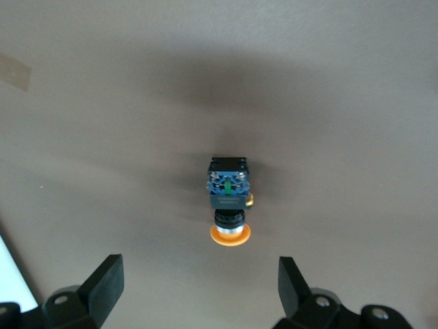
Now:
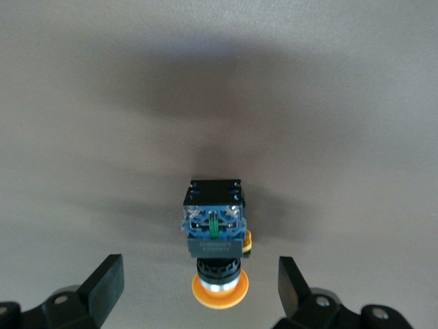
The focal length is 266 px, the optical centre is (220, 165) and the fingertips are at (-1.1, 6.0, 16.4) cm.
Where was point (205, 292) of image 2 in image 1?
[220, 235]
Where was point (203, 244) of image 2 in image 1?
[220, 198]
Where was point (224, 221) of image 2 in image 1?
[234, 183]
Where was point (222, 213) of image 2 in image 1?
[233, 177]
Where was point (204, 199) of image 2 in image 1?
[222, 168]
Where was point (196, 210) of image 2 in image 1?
[216, 175]
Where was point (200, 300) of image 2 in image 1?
[216, 240]
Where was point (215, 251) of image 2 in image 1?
[228, 203]
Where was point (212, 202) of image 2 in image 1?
[227, 169]
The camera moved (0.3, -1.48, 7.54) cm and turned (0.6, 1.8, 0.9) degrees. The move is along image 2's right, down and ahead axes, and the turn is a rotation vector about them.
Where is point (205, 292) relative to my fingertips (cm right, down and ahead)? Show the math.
Match in image 1: (220, 235)
Lens distortion: small
Corrected for the turn = (220, 235) rotated by (-0.6, -1.8, -0.9) degrees = (213, 238)
Parallax in y = 238 - 292 = -54 px
Pixels from centre = 238 - 165 = 73 px
Depth = (focal length * move down - pixels from centre * move ahead) / parallax = (266 * (-1.48) - 73 * 7.54) / (-54) = (-393.68 - 550.42) / (-54) = -944.1 / (-54) = 17.5 cm
Right of the camera = (x - centre x) * depth / focal length = (205 - 220) * 17.5 / 266 = -1.0 cm
Down from the camera = (y - centre y) * depth / focal length = (292 - 165) * 17.5 / 266 = 8.4 cm
From the fingertips = (right, down, depth) - fingertips = (-1.0, 8.4, 17.5) - (-1.1, 6.0, 16.4) = (0.1, 2.4, 1.1) cm
Between the fingers? no
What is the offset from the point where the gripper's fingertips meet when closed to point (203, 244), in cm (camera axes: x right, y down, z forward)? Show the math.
Match in image 1: (220, 198)
Lens distortion: small
Corrected for the turn = (220, 198) rotated by (-0.6, -1.8, -0.9) degrees = (212, 201)
Parallax in y = 201 - 244 = -43 px
Pixels from centre = 201 - 165 = 36 px
Depth = (focal length * move down - pixels from centre * move ahead) / parallax = (266 * (-1.48) - 36 * 7.54) / (-43) = (-393.68 - 271.44) / (-43) = -665.12 / (-43) = 15.5 cm
Right of the camera = (x - centre x) * depth / focal length = (203 - 220) * 15.5 / 266 = -1.0 cm
Down from the camera = (y - centre y) * depth / focal length = (244 - 165) * 15.5 / 266 = 4.6 cm
From the fingertips = (right, down, depth) - fingertips = (-1.0, 4.6, 15.5) - (-1.1, 6.0, 16.4) = (0.1, -1.4, -0.9) cm
Between the fingers? maybe
